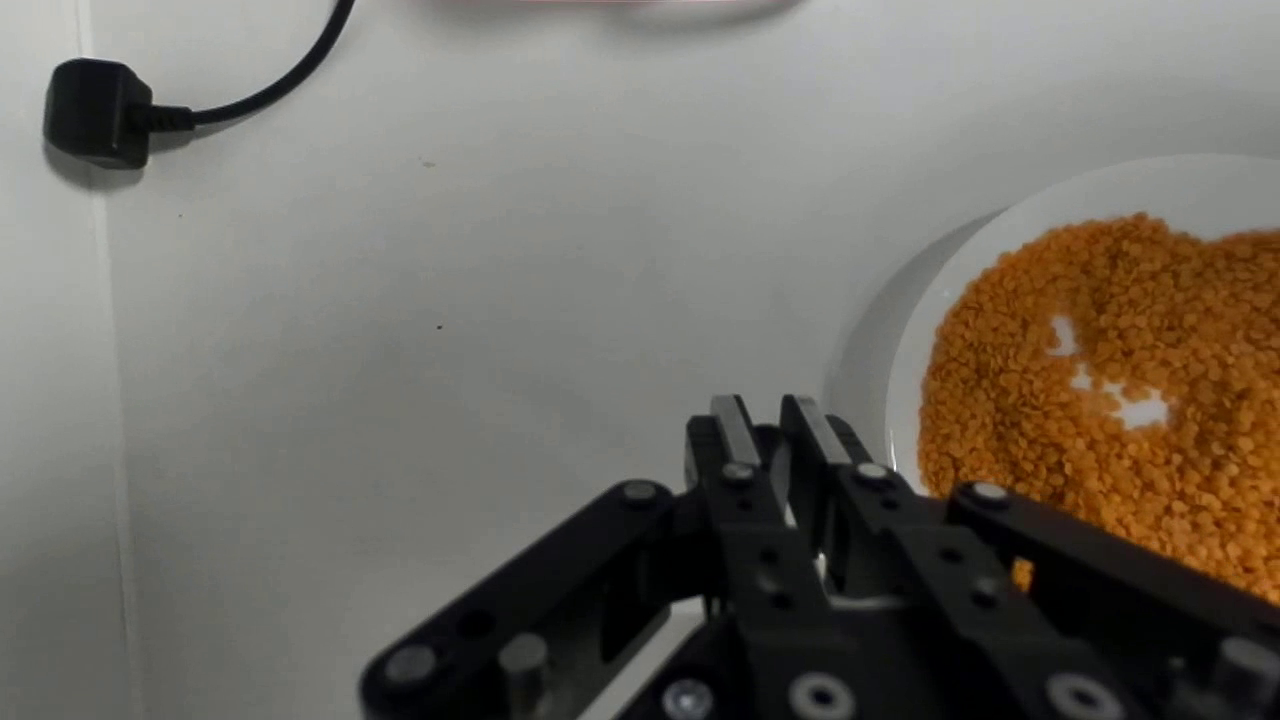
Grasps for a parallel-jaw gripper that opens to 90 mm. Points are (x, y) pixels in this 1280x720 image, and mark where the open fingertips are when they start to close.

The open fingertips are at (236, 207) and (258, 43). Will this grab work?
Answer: No

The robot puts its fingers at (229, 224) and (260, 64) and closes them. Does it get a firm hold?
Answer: No

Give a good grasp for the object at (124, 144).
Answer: [[134, 51], [144, 206]]

